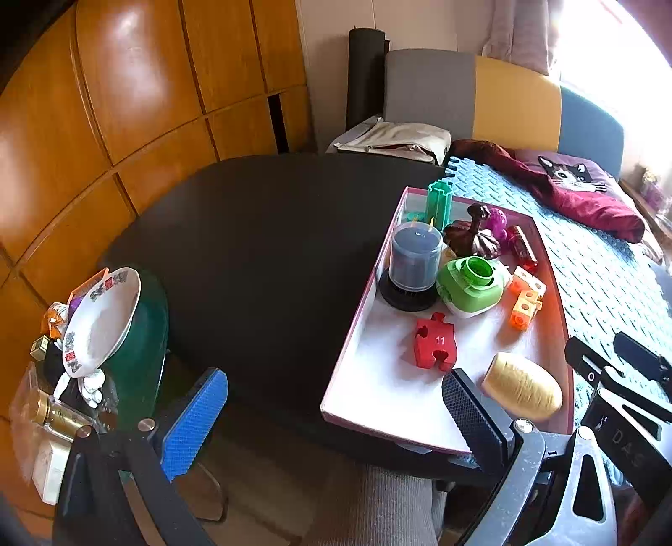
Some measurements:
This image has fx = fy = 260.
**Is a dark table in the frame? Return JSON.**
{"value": true}

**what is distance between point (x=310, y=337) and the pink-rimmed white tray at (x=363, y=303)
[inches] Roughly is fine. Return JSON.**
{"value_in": 3}

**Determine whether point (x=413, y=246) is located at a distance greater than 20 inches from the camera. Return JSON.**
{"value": false}

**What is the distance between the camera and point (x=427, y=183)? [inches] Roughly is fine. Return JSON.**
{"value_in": 16}

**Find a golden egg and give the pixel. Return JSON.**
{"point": [523, 393]}

